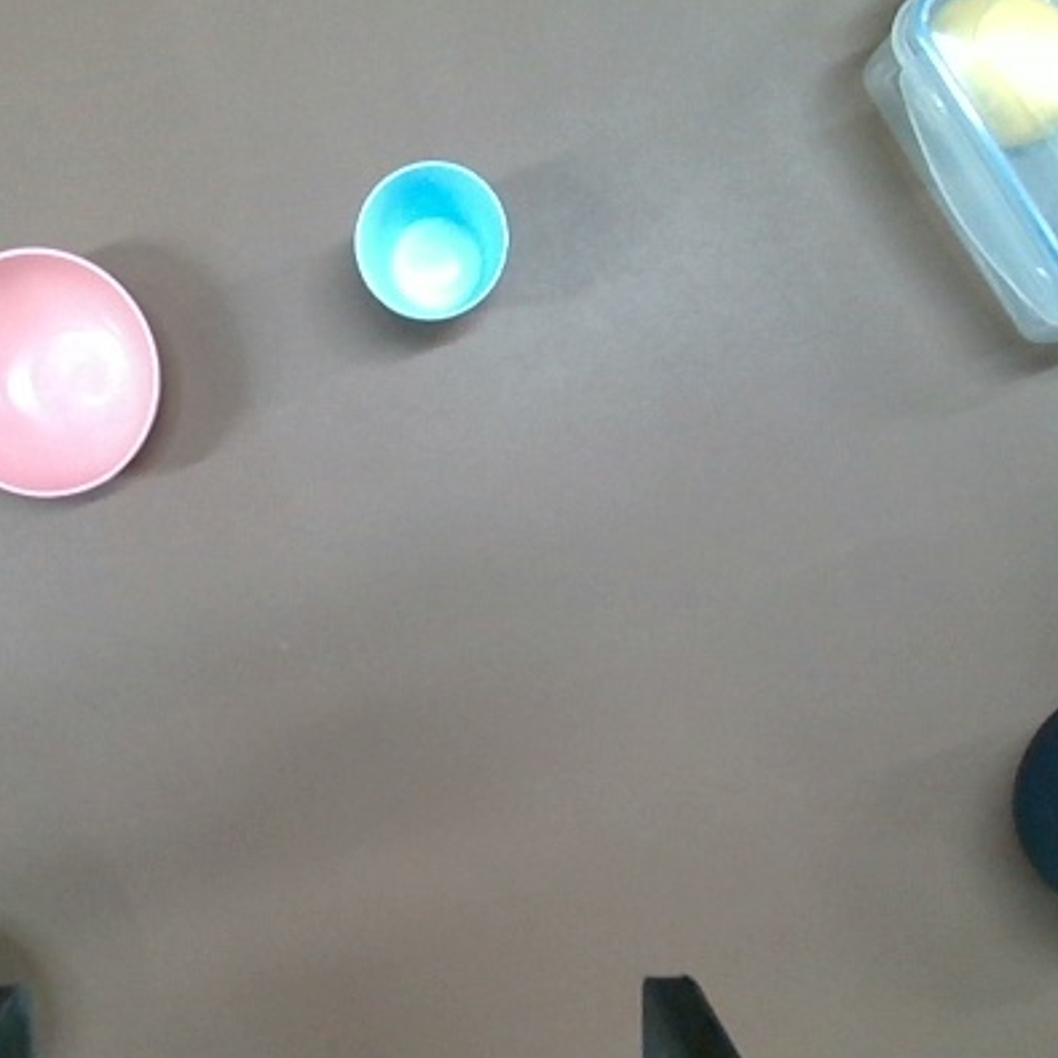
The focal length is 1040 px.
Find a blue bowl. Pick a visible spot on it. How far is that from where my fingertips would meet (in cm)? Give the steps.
Where the fingertips would meet: pixel (342, 992), depth ~ 16.4 cm
Blue bowl: pixel (432, 242), depth ~ 59.2 cm
Forward = object depth - fingertip depth = 59.2 - 16.4 = 42.8 cm
Right of the fingertips ~ 2.3 cm
Down from the fingertips ~ -27.3 cm
Distance = sqrt(forward**2 + right**2 + down**2) = sqrt(42.8**2 + 2.3**2 + (-27.3)**2) = 50.8 cm
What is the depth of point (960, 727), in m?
0.62
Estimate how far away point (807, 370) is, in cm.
59.5
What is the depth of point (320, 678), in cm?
64.5
